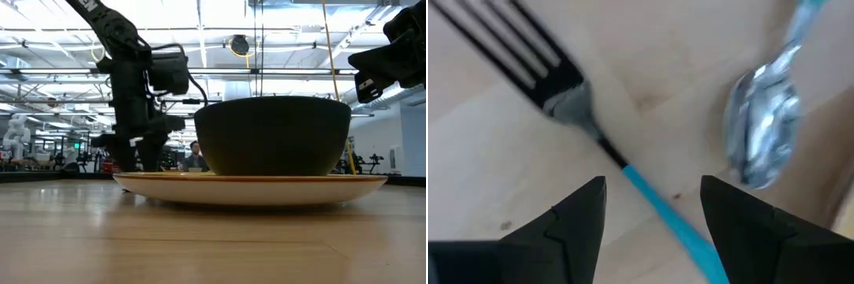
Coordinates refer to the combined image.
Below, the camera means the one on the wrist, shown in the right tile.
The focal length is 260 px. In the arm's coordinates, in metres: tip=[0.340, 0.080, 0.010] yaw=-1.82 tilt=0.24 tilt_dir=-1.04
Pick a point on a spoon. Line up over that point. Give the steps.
Spoon: at (762, 134)
Going straight down, the gripper lands at: (648, 178)
Gap right in the picture ≈ 0.049 m
Gap up in the picture ≈ 0.023 m
Picture right, in the arm's axes = (cos(yaw), sin(yaw)) = (cos(-1.82), sin(-1.82)) = (-0.247, -0.969)
Picture up, in the arm's axes = (-sin(yaw), cos(yaw)) = (0.969, -0.247)
Move = gap right × picture right + gap up × picture up = 0.049 × (-0.247, -0.969) + 0.023 × (0.969, -0.247) = (0.010, -0.053) m
Target = tip + move = (0.340, 0.080) + (0.010, -0.053) = (0.350, 0.027) m
Distance to move = √(0.010² + (-0.053)²) = 0.054 m
Lined up before moving (within 0.02 m)? 0.054 ≥ 0.02, so no
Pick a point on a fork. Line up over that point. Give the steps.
Fork: at (548, 75)
Going straight down, the gripper lands at: (648, 178)
Gap right in the picture ≈ -0.044 m
Gap up in the picture ≈ 0.049 m
Picture right, in the arm's axes = (cos(yaw), sin(yaw)) = (cos(-1.82), sin(-1.82)) = (-0.247, -0.969)
Picture up, in the arm's axes = (-sin(yaw), cos(yaw)) = (0.969, -0.247)
Move = gap right × picture right + gap up × picture up = -0.044 × (-0.247, -0.969) + 0.049 × (0.969, -0.247) = (0.058, 0.031) m
Target = tip + move = (0.340, 0.080) + (0.058, 0.031) = (0.398, 0.111) m
Distance to move = √(0.058² + 0.031²) = 0.066 m
Lined up before moving (within 0.02 m)? 0.066 ≥ 0.02, so no
